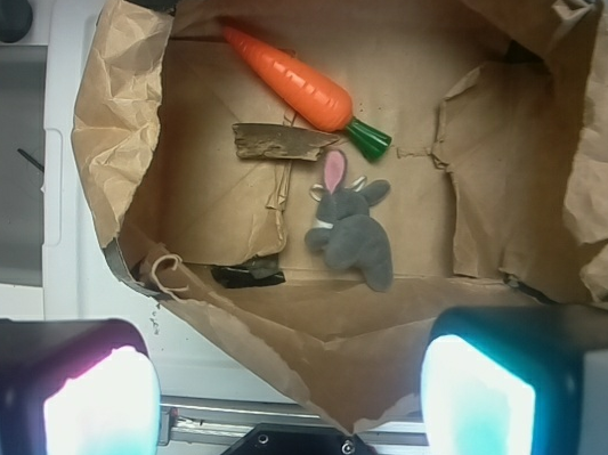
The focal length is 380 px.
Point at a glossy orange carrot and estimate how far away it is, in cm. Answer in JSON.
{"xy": [323, 103], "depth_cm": 22.9}
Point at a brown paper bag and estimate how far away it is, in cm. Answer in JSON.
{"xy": [460, 46], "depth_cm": 24.5}
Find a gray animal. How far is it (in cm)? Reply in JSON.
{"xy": [354, 240], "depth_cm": 21.2}
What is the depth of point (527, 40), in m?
0.189
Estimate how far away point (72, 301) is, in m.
0.261
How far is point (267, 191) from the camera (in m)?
0.254
